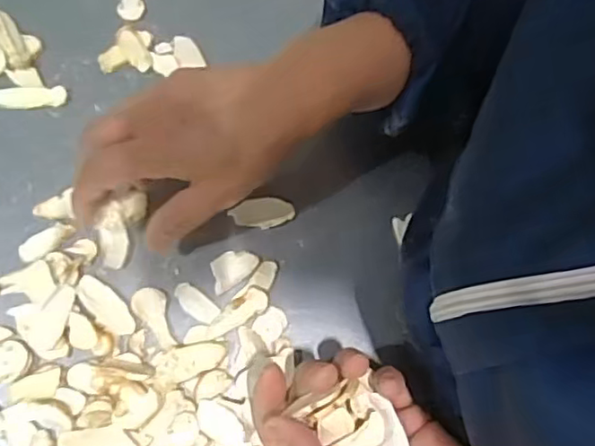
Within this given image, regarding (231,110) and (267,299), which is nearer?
(231,110)

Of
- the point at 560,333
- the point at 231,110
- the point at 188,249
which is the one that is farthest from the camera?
the point at 188,249

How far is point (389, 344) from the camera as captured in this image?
408mm

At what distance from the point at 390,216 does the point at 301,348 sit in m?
0.11

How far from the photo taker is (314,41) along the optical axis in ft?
1.18

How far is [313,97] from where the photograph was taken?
34.1 centimetres

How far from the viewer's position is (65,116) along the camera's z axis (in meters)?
0.44

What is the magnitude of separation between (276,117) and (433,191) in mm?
139

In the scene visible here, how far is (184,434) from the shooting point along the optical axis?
374mm

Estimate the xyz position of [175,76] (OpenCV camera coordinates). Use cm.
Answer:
(-7.5, -9.0, 36.9)

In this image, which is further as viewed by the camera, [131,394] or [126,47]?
[126,47]

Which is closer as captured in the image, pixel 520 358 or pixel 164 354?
pixel 520 358

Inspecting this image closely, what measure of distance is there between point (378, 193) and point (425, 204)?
0.114ft

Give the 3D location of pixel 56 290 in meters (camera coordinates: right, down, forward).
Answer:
(-0.156, 0.043, 0.390)

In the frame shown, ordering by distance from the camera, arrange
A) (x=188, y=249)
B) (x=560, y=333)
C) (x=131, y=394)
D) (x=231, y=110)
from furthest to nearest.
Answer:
1. (x=188, y=249)
2. (x=131, y=394)
3. (x=231, y=110)
4. (x=560, y=333)

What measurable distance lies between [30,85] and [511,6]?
13.13 inches

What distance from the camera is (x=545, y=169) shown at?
23.1cm

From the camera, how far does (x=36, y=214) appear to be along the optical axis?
16.16 inches

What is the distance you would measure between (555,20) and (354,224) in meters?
0.21

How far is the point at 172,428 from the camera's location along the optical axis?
372 millimetres

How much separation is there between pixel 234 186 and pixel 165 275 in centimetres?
9.2

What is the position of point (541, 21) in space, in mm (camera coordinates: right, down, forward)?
(100, -83, 249)

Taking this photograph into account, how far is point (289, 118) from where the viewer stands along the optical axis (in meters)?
0.34
